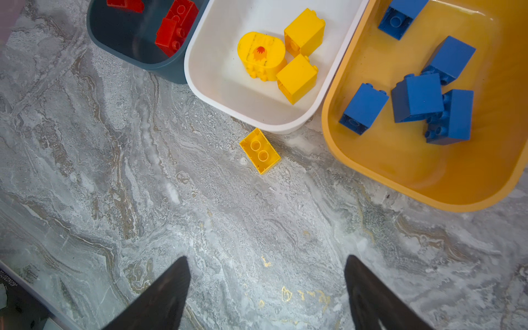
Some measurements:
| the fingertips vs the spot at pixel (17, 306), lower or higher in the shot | Higher |
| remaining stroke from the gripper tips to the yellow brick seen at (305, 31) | 20.3 cm |
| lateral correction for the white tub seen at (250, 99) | Left |
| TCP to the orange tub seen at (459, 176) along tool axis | 10.0 cm |
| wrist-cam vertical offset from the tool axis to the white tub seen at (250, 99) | Up 4.3 cm |
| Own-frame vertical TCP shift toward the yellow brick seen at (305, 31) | Up |
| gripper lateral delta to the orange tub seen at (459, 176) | Right 20.1 cm |
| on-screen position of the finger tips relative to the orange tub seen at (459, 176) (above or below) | Below |
